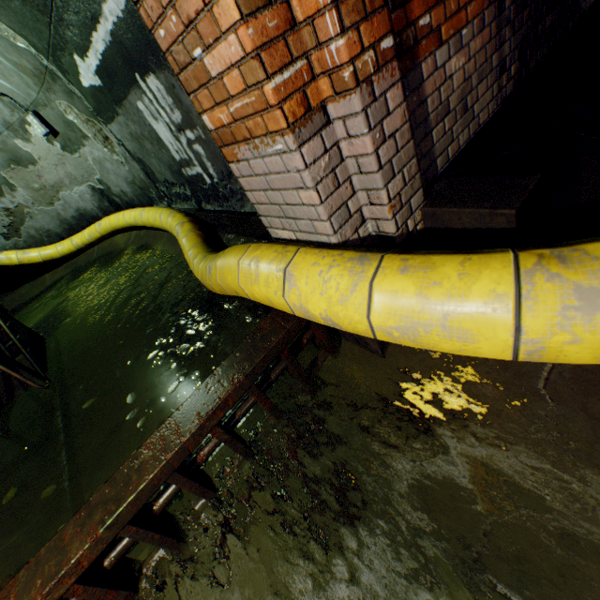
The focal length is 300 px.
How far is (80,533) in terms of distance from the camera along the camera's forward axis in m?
1.45

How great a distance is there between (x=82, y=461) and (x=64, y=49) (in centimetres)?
487

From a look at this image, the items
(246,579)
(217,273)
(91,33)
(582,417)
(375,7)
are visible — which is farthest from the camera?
(91,33)

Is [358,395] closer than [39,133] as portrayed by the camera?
Yes

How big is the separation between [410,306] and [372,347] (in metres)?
0.95

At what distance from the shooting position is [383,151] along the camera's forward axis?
148cm

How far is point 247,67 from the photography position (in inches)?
46.7

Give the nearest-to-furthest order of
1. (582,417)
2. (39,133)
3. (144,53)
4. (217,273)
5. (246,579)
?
(582,417)
(246,579)
(217,273)
(144,53)
(39,133)

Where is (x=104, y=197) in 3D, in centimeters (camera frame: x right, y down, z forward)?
(-481, -253, 738)

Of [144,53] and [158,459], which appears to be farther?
[144,53]

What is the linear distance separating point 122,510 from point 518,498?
184 cm

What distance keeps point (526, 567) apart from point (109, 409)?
3.72m

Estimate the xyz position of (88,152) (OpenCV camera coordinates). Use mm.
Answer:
(-4473, -3124, 6348)

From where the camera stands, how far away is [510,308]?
3.20 ft

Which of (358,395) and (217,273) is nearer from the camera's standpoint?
(358,395)

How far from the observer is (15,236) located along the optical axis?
789cm

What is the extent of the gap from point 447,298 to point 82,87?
5862 millimetres

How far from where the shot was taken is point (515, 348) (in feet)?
3.35

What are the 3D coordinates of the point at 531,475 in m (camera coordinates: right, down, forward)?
(1.04, 0.79, 1.34)

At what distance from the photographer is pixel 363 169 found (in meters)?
1.53

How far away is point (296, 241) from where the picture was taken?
6.37 ft

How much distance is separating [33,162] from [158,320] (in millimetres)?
6070

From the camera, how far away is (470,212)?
1.61 m
